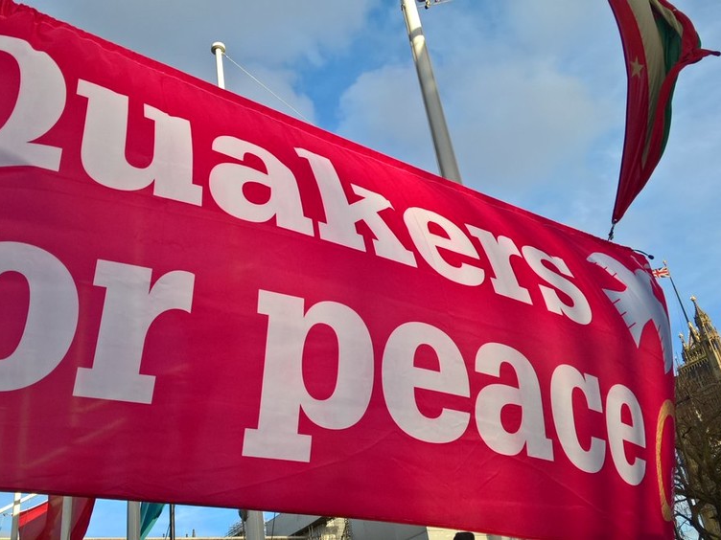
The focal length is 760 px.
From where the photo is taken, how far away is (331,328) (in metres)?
3.74

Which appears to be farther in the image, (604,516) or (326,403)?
(604,516)

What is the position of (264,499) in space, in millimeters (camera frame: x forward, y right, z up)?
(3182, -407, -970)

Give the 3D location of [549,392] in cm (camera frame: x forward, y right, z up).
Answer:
(463, 114, -74)

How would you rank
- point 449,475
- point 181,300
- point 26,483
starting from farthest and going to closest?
point 449,475, point 181,300, point 26,483

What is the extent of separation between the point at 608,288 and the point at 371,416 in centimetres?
293

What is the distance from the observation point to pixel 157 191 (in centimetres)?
352

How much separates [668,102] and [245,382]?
4976 mm

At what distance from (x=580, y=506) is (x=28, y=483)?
3162 mm

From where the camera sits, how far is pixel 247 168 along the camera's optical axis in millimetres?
4029

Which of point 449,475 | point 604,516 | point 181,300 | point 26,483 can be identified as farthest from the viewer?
point 604,516

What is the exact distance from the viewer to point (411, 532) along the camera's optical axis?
2374 centimetres

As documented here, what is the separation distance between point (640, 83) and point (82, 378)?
558 centimetres

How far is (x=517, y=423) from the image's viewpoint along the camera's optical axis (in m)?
4.36

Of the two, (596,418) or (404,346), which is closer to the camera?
(404,346)

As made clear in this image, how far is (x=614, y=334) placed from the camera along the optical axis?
554cm

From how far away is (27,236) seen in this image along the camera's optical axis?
2983mm

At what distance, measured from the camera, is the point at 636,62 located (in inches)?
265

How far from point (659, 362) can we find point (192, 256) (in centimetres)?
394

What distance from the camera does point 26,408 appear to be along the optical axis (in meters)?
2.73

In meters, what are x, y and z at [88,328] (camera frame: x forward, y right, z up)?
(2.99, -1.09, -0.24)

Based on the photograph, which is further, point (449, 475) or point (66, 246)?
point (449, 475)

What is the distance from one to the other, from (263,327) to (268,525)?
4388 cm
